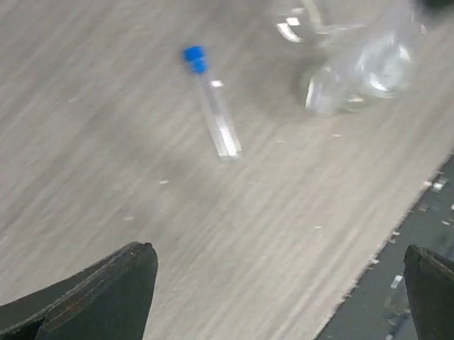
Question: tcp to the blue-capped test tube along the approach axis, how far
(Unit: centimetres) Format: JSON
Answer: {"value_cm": 16.6}

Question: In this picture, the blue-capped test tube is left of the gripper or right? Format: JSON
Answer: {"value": "left"}

